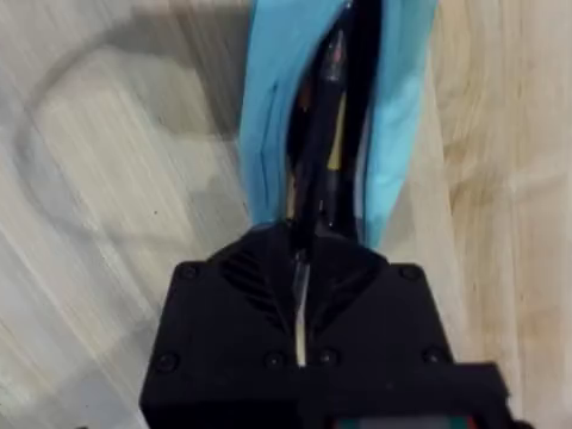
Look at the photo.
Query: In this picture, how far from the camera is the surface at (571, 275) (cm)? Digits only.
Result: 36.3
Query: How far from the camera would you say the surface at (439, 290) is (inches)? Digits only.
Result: 13.6
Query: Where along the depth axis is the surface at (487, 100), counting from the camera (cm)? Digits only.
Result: 28.0
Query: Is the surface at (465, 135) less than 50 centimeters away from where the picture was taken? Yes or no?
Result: Yes
